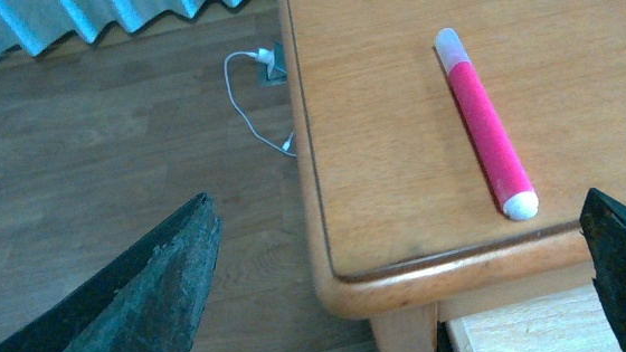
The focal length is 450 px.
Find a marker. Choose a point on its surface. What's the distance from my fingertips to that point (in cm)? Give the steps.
Where the fingertips would meet: at (396, 203), depth ≈ 10.2 cm
Marker: at (484, 127), depth ≈ 22.0 cm
Ahead = object depth − fingertip depth = 22.0 − 10.2 = 11.8 cm
Right of the fingertips ≈ 5.6 cm
Down from the fingertips ≈ -1.6 cm
Distance = √(ahead² + right² + down²) = √(11.8² + 5.6² + (-1.6)²) = 13.2 cm
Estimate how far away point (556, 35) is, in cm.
28.3
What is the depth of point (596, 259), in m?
0.094
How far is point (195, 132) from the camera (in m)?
1.023
